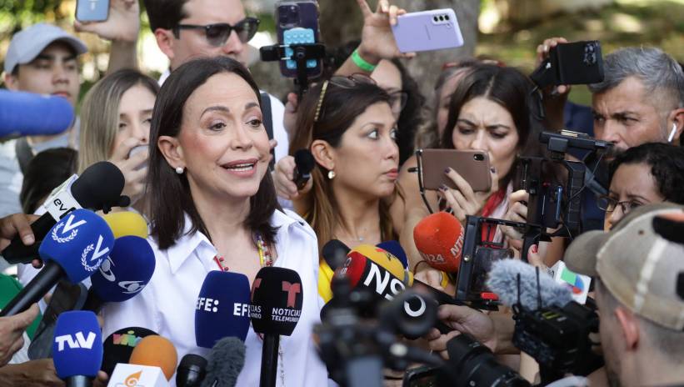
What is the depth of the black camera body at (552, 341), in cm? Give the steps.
Opposite edges: (514, 331), (598, 331)
True size ~ 25.2 cm
Apparent size = 598 - 514 = 84 px
Focal length ~ 910 px
Depth = focal length * true size / apparent size = 910 * 25.2 / 84 = 273.0 cm
